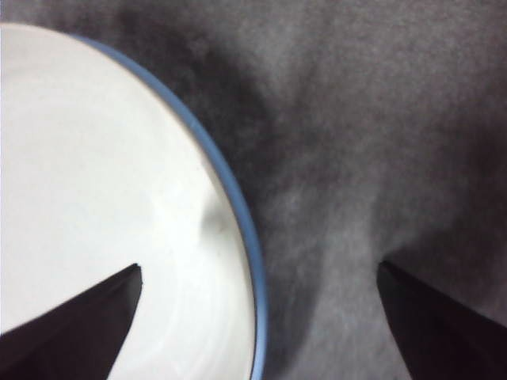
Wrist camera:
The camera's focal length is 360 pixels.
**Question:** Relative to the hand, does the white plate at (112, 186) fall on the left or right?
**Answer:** left

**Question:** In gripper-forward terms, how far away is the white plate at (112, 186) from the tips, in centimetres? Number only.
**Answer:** 4.0

